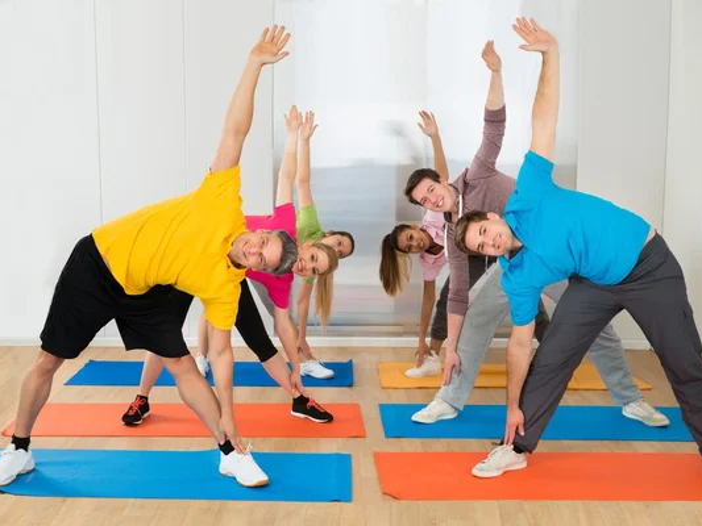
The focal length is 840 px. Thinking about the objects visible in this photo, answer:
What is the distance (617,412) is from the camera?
394cm

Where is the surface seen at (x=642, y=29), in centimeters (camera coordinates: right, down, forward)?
(175, -141, 510)

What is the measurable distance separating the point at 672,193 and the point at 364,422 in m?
2.51

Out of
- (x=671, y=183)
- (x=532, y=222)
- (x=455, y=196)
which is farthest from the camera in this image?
(x=671, y=183)

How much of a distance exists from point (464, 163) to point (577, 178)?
70 centimetres

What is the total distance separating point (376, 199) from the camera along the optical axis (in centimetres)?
535

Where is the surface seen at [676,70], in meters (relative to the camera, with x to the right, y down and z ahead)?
(1.93, -1.14, 5.02)

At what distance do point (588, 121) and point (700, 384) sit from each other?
99.6 inches

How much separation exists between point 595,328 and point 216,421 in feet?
4.69

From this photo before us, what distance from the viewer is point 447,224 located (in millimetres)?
3825

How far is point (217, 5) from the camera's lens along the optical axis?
5109 mm

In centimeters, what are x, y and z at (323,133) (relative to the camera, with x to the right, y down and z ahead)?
(-17, -82, 531)

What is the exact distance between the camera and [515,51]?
5.23m

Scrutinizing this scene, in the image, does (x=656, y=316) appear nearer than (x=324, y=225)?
Yes

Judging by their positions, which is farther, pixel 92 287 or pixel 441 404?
pixel 441 404

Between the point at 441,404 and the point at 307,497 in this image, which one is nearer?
the point at 307,497

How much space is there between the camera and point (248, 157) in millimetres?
5232

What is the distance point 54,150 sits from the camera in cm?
515

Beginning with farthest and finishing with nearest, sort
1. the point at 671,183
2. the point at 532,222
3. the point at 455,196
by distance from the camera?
the point at 671,183, the point at 455,196, the point at 532,222

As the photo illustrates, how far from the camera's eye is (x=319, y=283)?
14.0ft

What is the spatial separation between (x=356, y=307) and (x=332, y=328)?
0.67ft

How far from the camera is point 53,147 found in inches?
203

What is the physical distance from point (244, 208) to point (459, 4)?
1.83 metres
